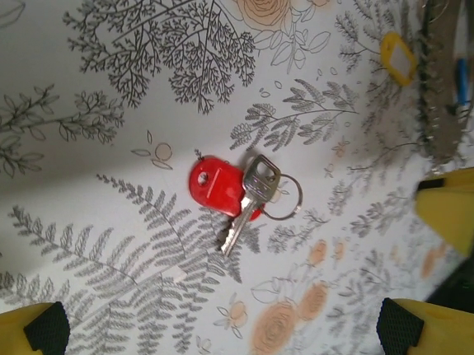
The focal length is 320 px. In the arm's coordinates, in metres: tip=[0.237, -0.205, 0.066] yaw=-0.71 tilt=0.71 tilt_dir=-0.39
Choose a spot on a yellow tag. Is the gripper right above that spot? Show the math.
Yellow tag: pixel (398, 58)
Spot straight below the gripper: (141, 257)
Error right in the image ≈ 0.202 m
Error up in the image ≈ 0.095 m
Image right, in the arm's axes = (cos(yaw), sin(yaw)) = (cos(-0.71), sin(-0.71)) = (0.758, -0.652)
Image up, in the arm's axes = (-sin(yaw), cos(yaw)) = (0.652, 0.758)
Move = error right · image right + error up · image up = 0.202 · (0.758, -0.652) + 0.095 · (0.652, 0.758) = (0.215, -0.060) m
Goal = tip + move = (0.237, -0.205) + (0.215, -0.060) = (0.452, -0.265) m
Distance to move = √(0.215² + (-0.060)²) = 0.223 m
Lined up (within 0.02 m)? 0.223 ≥ 0.02, so no
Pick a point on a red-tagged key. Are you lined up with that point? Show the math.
Red-tagged key: pixel (215, 181)
Spot straight below the gripper: (141, 257)
Error right in the image ≈ 0.037 m
Error up in the image ≈ 0.028 m
Image right, in the arm's axes = (cos(yaw), sin(yaw)) = (cos(-0.71), sin(-0.71)) = (0.758, -0.652)
Image up, in the arm's axes = (-sin(yaw), cos(yaw)) = (0.652, 0.758)
Move = error right · image right + error up · image up = 0.037 · (0.758, -0.652) + 0.028 · (0.652, 0.758) = (0.046, -0.003) m
Goal = tip + move = (0.237, -0.205) + (0.046, -0.003) = (0.283, -0.208) m
Distance to move = √(0.046² + (-0.003)²) = 0.046 m
Lined up (within 0.02 m)? 0.046 ≥ 0.02, so no
